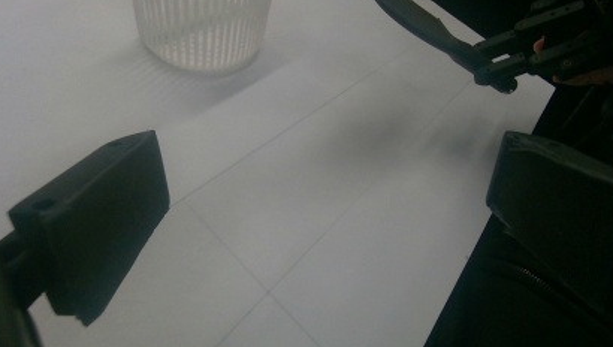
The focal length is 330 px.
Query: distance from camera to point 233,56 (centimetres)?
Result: roughly 30.9 cm
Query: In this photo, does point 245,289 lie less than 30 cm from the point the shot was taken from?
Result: yes
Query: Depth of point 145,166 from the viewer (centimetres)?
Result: roughly 7.8 cm
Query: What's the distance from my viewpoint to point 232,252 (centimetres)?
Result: roughly 23.2 cm
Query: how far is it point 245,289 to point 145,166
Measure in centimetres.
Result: roughly 16.5 cm
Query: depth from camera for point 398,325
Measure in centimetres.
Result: roughly 24.1 cm
